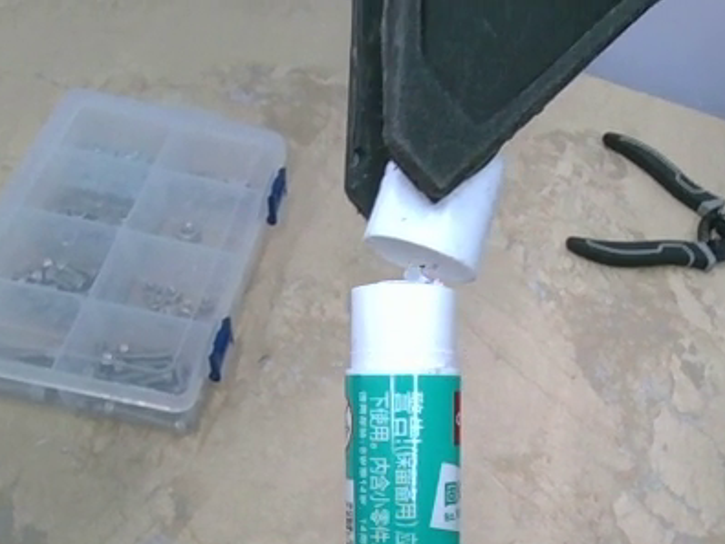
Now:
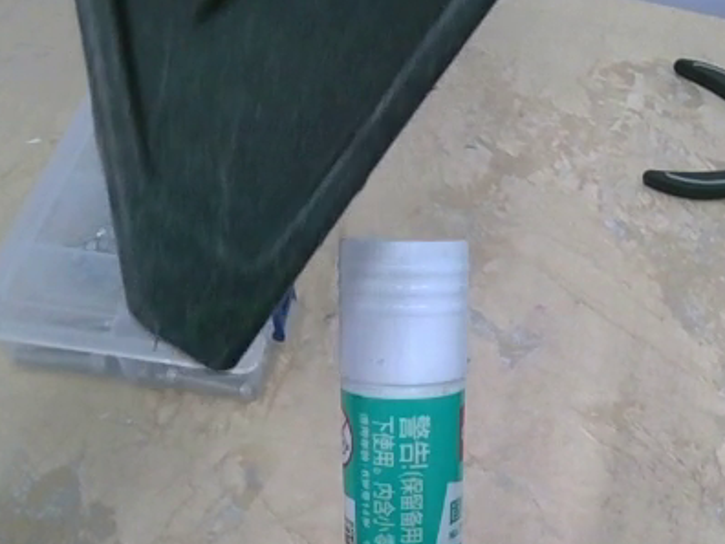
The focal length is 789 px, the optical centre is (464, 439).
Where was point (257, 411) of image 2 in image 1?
[190, 445]
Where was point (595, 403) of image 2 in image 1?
[506, 454]
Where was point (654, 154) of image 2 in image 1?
[578, 221]
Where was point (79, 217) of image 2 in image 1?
[28, 250]
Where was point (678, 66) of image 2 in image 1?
[606, 139]
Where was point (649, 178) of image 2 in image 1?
[571, 244]
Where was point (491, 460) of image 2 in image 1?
hidden
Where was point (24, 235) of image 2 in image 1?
out of view
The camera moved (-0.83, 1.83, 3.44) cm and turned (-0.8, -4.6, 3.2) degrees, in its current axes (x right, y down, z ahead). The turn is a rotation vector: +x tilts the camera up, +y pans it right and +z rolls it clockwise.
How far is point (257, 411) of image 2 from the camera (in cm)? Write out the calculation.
Same point in image 1: (190, 445)
Lens distortion: small
Without the rotation = (190, 445) rotated by (0.8, 4.6, -3.2) degrees = (260, 447)
Shift in y = 447 - 411 = 36 px
Pixels from centre = 447 - 439 = 8 px
Depth = (focal length · move down - pixels from centre · move ahead) / shift = (789 · 1.83 - 8 · 3.44) / 36 = (1443.87 - 27.52) / 36 = 1416.35 / 36 = 39.3 cm
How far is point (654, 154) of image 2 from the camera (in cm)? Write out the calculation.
Same point in image 1: (578, 221)
Lens distortion: small
Without the rotation = (578, 221) rotated by (0.8, 4.6, -3.2) degrees = (631, 198)
Shift in y = 198 - 154 = 44 px
Pixels from centre = 198 - 439 = -241 px
Depth = (focal length · move down - pixels from centre · move ahead) / shift = (789 · 1.83 - (-241) · 3.44) / 44 = (1443.87 - (-829.04)) / 44 = 2272.91 / 44 = 51.7 cm
